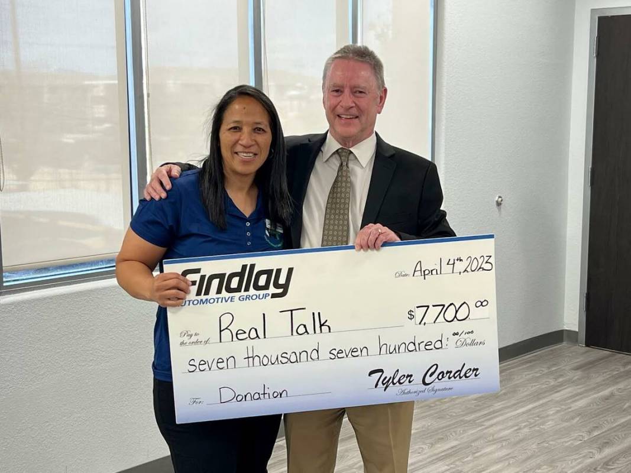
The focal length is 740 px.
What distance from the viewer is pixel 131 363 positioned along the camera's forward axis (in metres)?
2.97

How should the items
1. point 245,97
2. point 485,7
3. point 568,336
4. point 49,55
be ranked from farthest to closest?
point 568,336, point 485,7, point 49,55, point 245,97

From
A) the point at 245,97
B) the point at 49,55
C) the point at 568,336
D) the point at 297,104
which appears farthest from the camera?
the point at 568,336

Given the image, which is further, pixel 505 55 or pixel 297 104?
pixel 505 55

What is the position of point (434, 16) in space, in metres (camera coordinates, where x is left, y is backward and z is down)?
(-0.65, -4.09, -1.21)

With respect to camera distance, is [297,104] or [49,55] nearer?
[49,55]

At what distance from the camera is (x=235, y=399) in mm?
1859

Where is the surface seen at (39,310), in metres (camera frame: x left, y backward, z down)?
(0.99, -2.67, 0.27)

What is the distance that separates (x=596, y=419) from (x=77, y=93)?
2.93 meters

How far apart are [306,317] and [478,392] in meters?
0.52

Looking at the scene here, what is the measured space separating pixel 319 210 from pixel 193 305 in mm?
450

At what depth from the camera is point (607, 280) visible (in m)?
5.02

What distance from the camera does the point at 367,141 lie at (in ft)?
6.73

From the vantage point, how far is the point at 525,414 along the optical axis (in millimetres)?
3873

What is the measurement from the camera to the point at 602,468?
3.21m

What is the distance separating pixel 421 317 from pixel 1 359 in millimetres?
1525

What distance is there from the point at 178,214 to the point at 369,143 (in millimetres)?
579

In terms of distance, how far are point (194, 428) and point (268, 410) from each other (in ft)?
0.62

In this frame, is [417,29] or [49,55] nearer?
[49,55]

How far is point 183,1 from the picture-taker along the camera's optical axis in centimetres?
307

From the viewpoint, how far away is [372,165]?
2.04 m

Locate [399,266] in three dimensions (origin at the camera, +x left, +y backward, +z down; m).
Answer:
(-0.22, -1.92, 0.08)

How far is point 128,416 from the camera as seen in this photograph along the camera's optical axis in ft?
9.78
